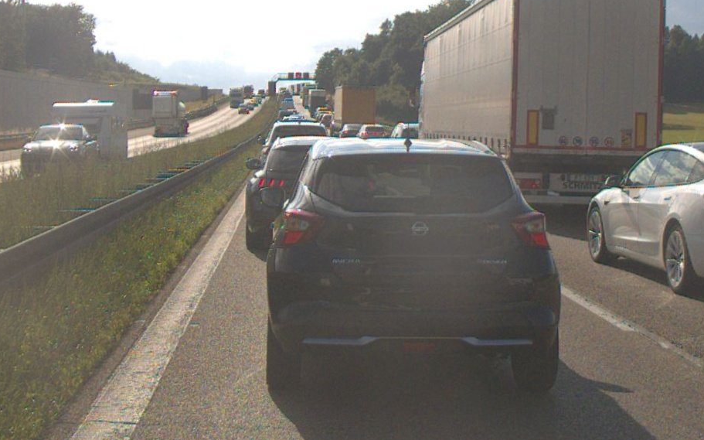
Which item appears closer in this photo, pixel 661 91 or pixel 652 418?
pixel 652 418

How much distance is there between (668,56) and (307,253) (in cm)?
1491

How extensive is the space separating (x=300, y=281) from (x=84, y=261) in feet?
10.9

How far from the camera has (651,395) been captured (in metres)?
7.49

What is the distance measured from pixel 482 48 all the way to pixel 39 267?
13.0 metres

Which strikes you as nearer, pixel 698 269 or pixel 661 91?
pixel 698 269

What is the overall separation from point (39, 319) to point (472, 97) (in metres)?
18.8

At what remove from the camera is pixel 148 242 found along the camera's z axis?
13.3m

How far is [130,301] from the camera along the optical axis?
35.9 feet

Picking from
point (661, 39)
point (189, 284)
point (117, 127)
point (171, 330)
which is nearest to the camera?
point (171, 330)

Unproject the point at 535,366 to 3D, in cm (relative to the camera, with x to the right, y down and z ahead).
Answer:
(106, 80, 733)

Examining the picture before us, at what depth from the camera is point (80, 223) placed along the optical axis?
1074 centimetres

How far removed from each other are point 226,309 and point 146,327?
4.03 ft

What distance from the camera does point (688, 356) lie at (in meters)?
8.86

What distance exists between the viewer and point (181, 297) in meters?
11.5

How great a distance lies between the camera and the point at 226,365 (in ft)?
27.1

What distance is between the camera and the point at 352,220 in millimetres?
7166

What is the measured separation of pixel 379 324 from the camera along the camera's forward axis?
7.10 m

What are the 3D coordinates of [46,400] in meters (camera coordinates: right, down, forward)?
(-1.59, 0.90, 6.52)

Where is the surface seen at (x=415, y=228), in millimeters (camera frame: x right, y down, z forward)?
(354, 44, 7053)

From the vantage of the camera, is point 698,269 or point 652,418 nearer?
point 652,418

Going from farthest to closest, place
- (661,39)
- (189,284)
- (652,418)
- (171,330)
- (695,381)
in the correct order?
(661,39), (189,284), (171,330), (695,381), (652,418)

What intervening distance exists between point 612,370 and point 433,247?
1831 millimetres
